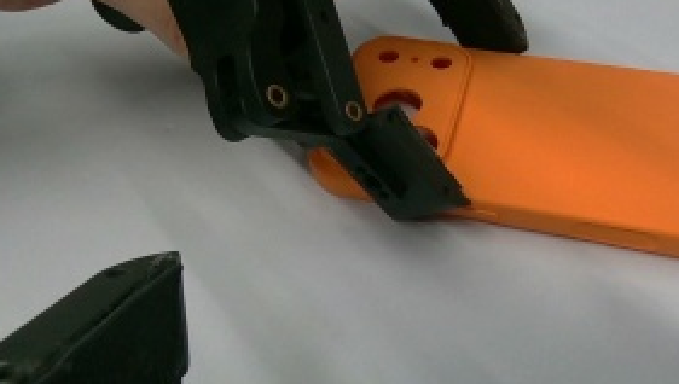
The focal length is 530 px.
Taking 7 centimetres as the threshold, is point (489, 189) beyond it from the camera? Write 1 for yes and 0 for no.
1
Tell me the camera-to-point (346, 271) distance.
Estimated at 16.1 centimetres.
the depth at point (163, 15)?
Estimated at 16.3 centimetres.
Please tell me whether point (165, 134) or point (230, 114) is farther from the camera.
Point (165, 134).
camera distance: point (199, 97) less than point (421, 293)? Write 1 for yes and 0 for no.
0
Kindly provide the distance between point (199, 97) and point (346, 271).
I get 10.7 centimetres.
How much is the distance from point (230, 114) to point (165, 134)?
roughly 8.5 centimetres
